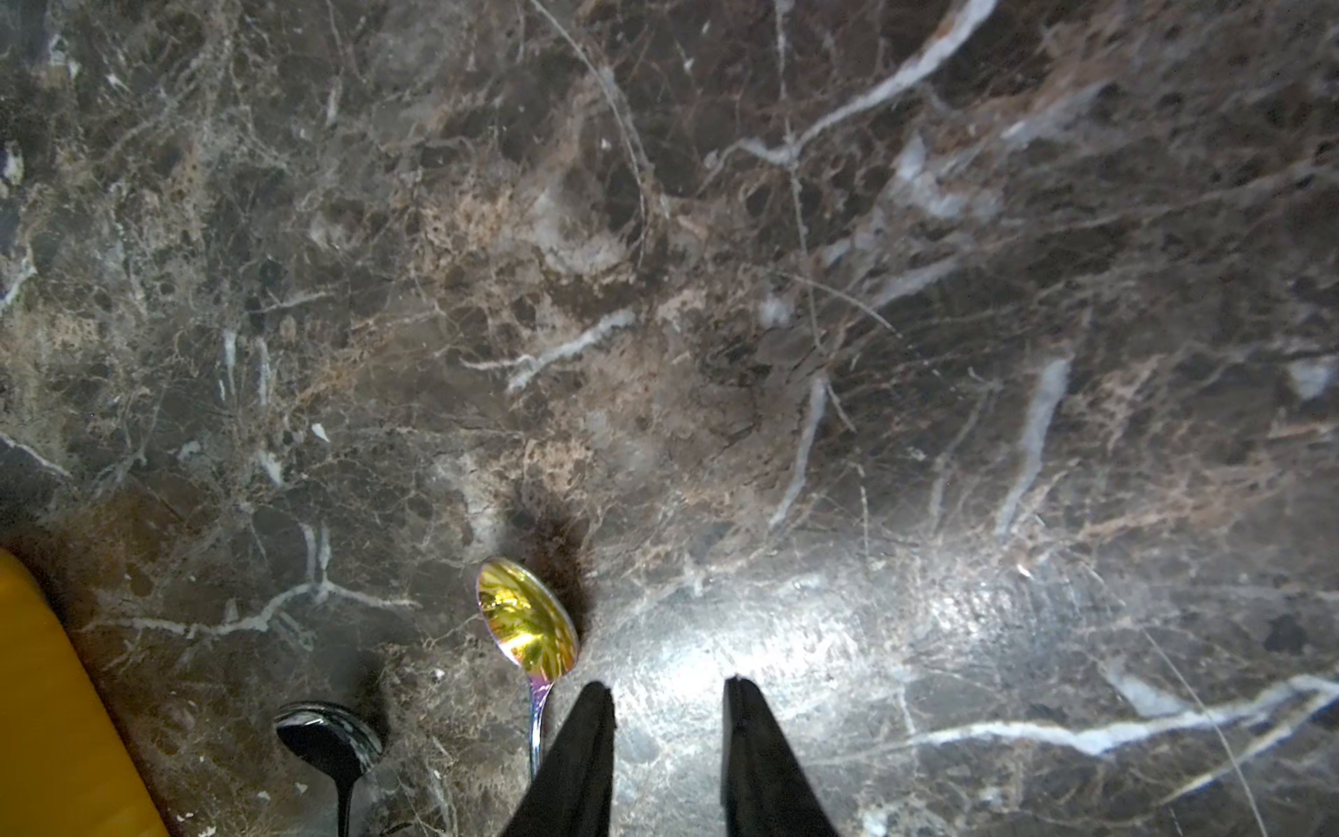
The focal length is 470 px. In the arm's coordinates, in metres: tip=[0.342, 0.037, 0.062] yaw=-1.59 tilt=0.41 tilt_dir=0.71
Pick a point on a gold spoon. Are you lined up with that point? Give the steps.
Gold spoon: at (527, 620)
Where the gripper would land: (713, 579)
Gap right in the image ~ -0.056 m
Gap up in the image ~ -0.014 m
Image right, in the arm's axes = (cos(yaw), sin(yaw)) = (cos(-1.59), sin(-1.59)) = (-0.019, -1.000)
Image up, in the arm's axes = (-sin(yaw), cos(yaw)) = (1.000, -0.019)
Move = gap right * image right + gap up * image up = -0.056 * (-0.019, -1.000) + (-0.014) * (1.000, -0.019) = (-0.013, 0.056) m
Target = tip + move = (0.342, 0.037) + (-0.013, 0.056) = (0.329, 0.093) m
Length of the move = sqrt((-0.013)**2 + 0.056**2) = 0.057 m
Lined up (within 0.02 m)? 0.057 >= 0.02, so no
